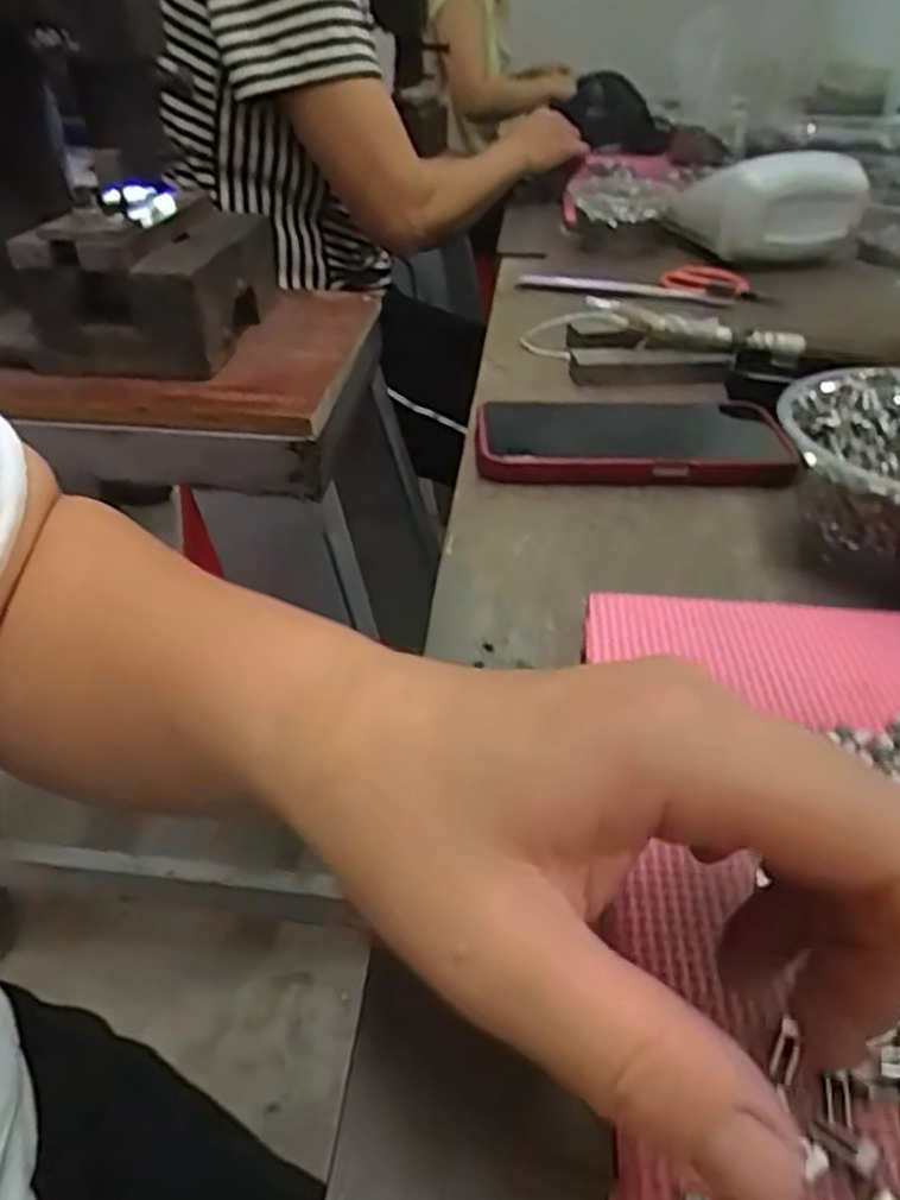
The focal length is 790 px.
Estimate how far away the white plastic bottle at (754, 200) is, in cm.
78.2
